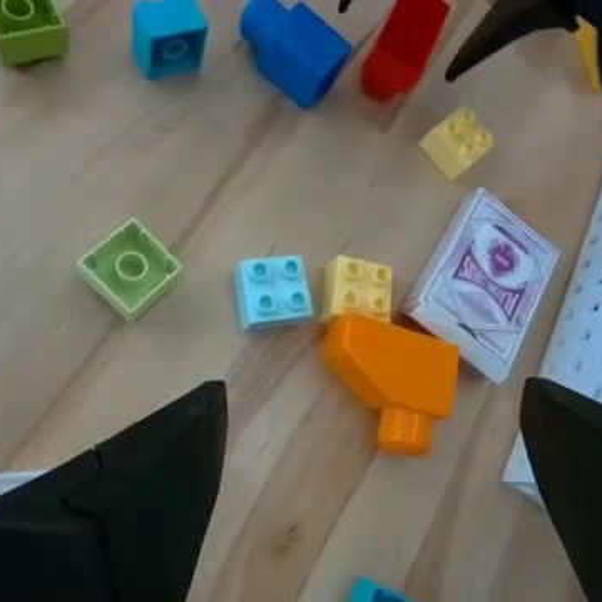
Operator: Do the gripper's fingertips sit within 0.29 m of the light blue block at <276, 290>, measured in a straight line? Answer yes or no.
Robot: Yes.
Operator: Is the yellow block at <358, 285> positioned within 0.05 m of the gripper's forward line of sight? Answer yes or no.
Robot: Yes.
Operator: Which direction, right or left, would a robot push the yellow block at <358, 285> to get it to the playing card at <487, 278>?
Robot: Right.
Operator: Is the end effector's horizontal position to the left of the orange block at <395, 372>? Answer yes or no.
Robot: Yes.
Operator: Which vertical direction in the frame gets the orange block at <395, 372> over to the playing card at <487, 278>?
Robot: Up.
